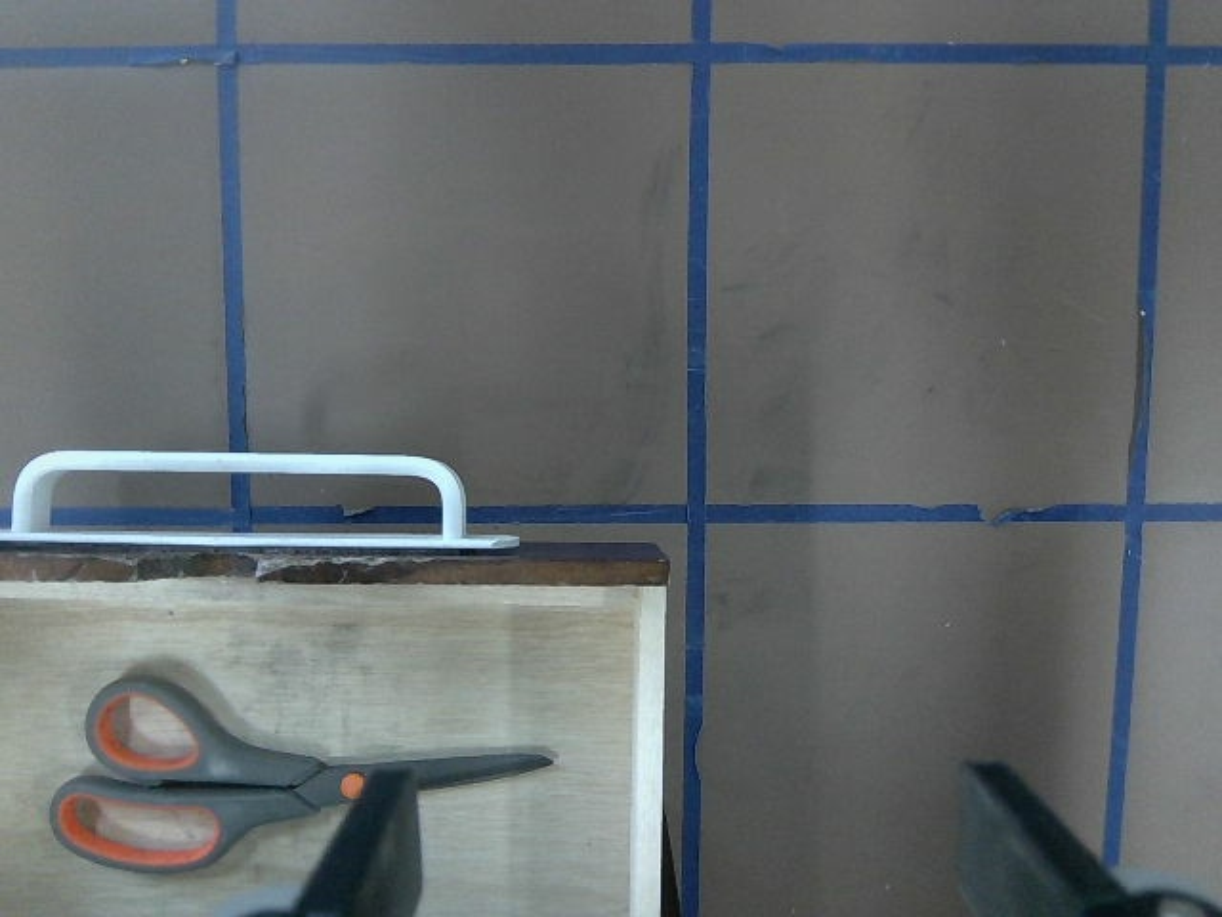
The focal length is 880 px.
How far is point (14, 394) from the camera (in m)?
0.471
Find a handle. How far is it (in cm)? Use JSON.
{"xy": [125, 826], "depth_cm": 36.2}
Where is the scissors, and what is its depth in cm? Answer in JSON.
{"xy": [201, 788], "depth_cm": 36.0}
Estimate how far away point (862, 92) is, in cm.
45.9
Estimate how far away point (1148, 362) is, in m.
0.474
